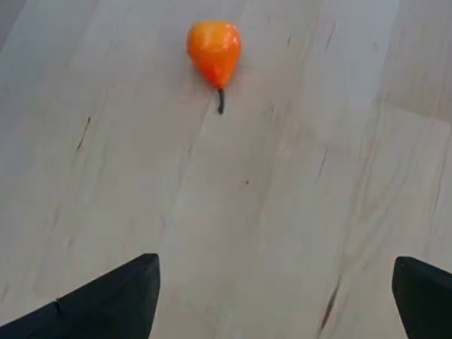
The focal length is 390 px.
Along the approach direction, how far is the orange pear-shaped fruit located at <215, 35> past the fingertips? About 137 millimetres.
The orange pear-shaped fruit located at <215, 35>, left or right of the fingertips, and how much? 23 millimetres to the left.
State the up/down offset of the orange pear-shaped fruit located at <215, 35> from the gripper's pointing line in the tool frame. 70 millimetres up.
